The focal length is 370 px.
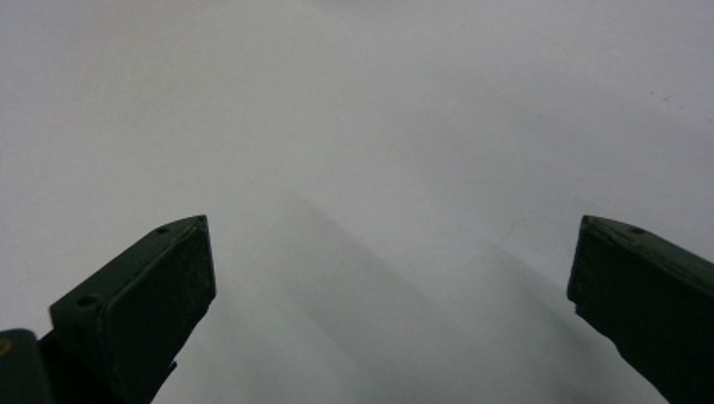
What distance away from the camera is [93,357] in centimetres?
5.5

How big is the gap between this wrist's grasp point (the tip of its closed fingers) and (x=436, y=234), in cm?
2.2

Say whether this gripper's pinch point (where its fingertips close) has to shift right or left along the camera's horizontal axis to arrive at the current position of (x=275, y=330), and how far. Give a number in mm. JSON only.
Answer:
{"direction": "left", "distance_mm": 35}

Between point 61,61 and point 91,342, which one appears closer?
point 91,342

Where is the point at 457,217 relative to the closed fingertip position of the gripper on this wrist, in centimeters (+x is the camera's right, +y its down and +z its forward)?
(2.6, -0.3, 1.4)

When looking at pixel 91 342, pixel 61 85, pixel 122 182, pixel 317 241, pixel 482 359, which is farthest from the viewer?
pixel 61 85

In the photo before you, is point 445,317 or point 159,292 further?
point 445,317

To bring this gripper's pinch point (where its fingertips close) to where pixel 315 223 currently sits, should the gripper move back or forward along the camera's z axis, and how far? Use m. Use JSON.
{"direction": "forward", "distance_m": 0.019}

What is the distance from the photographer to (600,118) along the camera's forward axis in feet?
0.448

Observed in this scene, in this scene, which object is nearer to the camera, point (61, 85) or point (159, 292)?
point (159, 292)

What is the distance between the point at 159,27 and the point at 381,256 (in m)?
0.172

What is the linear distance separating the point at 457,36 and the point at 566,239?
10.1 centimetres

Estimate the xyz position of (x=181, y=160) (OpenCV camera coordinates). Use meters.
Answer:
(-0.072, -0.017, 0.150)

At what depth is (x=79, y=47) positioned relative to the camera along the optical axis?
0.191m

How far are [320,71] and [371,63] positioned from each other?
0.023 metres

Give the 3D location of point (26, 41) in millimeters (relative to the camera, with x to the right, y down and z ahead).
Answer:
(-180, -89, 199)

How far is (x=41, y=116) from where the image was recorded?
0.563 feet

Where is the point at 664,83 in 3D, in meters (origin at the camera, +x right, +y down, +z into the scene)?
(0.119, -0.046, 0.140)

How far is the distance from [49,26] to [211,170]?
0.501 feet

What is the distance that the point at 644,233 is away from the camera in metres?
0.075

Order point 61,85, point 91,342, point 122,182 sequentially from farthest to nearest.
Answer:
point 61,85, point 122,182, point 91,342

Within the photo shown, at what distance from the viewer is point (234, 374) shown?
0.366 ft

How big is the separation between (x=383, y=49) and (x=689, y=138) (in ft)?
0.399

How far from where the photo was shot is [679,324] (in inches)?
2.51

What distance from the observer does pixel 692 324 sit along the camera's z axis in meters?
0.061

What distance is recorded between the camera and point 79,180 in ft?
0.499

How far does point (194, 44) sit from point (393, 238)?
0.143m
